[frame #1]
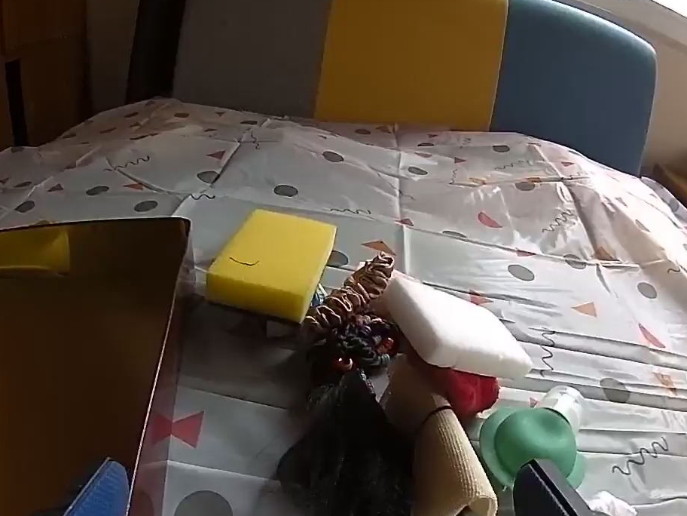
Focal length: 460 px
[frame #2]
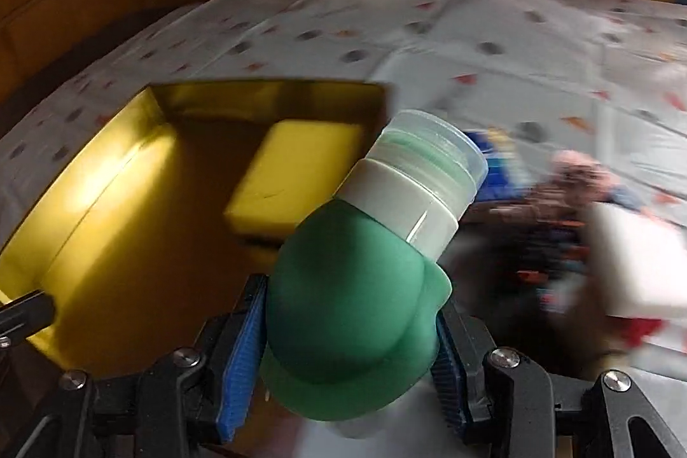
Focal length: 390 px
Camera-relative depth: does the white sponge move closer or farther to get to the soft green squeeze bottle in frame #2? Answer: closer
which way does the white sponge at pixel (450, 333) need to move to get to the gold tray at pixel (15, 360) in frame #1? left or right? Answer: left
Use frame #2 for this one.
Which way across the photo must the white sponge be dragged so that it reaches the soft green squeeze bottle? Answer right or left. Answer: left
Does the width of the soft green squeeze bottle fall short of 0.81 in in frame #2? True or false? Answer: false
